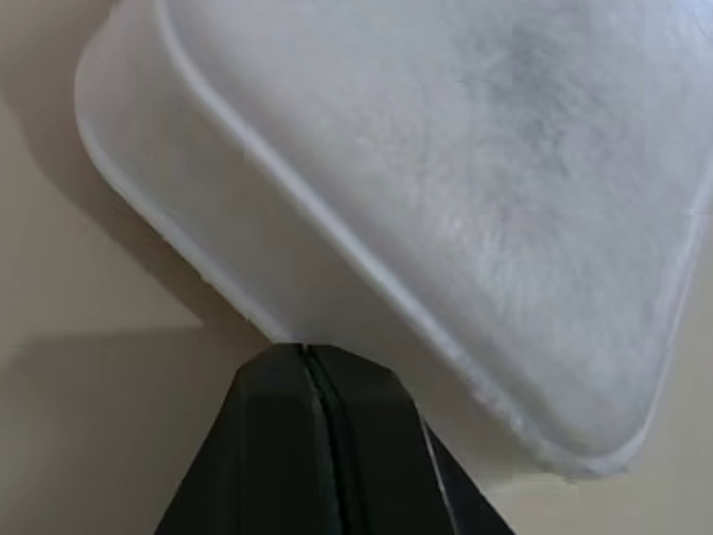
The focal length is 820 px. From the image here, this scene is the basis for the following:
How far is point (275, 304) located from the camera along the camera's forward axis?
9.4 cm

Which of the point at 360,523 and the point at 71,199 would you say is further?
the point at 71,199

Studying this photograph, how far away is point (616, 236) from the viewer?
0.362 feet

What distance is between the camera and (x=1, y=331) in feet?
0.282

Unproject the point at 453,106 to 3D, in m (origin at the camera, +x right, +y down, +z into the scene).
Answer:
(0.011, -0.018, 0.097)

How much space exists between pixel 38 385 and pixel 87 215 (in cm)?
2.2

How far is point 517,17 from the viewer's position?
0.366ft

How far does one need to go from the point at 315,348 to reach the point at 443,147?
0.086ft

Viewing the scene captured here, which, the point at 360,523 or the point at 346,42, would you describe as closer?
the point at 360,523

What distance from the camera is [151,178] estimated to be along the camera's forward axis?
8.8 cm

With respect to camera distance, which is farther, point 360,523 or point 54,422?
point 54,422

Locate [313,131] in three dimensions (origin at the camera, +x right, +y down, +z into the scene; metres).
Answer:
(-0.005, -0.014, 0.082)

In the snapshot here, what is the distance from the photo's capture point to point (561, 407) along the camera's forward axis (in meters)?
0.094

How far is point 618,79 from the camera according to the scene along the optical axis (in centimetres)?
12.4

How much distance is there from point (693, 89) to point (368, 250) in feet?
0.264

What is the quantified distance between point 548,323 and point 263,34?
4.5 cm

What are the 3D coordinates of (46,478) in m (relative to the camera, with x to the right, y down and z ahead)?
(-0.033, 0.023, 0.083)

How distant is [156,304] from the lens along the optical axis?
9.9cm

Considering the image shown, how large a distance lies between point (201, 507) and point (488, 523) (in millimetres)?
25

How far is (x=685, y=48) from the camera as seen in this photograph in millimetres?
143
